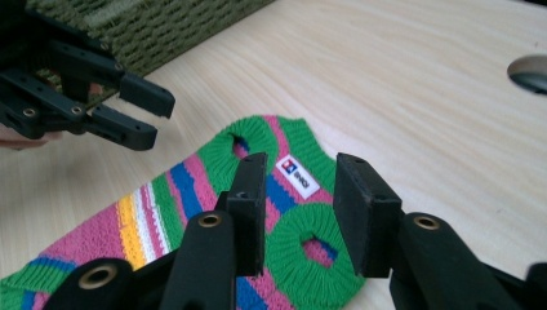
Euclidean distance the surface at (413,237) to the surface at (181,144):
0.236 meters
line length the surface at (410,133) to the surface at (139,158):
0.240 meters
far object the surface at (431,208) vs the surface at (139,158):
The surface at (139,158)
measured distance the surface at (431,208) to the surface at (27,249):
0.317 meters
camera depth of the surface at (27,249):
0.234 meters
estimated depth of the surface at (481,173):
0.186 meters
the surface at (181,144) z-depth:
0.265 meters
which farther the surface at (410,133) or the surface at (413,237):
The surface at (410,133)
